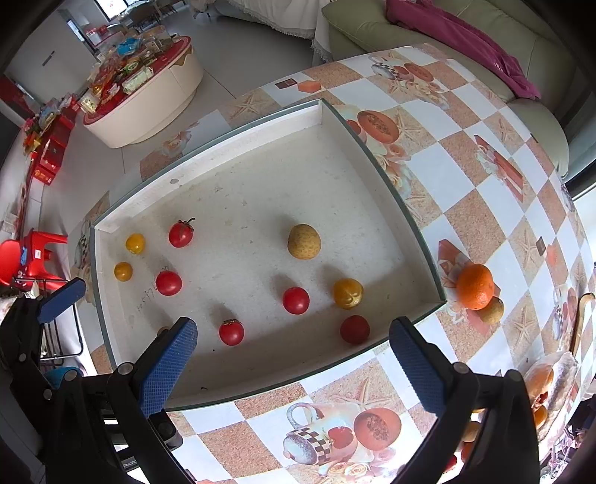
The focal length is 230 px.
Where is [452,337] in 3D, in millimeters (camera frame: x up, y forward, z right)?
(-73, 156, 141)

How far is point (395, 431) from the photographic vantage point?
144 millimetres

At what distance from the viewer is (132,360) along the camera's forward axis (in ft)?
0.579

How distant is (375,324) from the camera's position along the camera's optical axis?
0.166 m

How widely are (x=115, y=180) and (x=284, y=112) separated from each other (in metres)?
1.334

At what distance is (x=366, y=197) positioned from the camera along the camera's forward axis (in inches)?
7.43

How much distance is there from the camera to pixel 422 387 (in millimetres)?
66

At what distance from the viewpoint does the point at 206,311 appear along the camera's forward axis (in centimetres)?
18.1

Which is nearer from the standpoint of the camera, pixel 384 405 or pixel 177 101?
pixel 384 405

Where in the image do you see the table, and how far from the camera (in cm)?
[484, 208], 17.5 cm

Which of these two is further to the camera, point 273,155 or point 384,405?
point 273,155

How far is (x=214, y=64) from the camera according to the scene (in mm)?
1103

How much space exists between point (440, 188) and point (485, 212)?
6.2cm

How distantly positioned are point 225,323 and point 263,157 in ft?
0.512

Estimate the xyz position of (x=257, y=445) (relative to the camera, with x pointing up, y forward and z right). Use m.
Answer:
(-0.176, 0.155, -0.032)

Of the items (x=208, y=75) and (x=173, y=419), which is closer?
(x=173, y=419)

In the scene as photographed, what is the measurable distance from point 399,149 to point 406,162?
0.016 m

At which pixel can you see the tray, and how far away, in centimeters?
(391, 194), 15.9 centimeters

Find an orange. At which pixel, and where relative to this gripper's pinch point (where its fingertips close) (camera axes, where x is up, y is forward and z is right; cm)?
(475, 286), offset (1.1, 0.7, 14.3)

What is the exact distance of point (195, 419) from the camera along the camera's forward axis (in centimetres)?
16.5
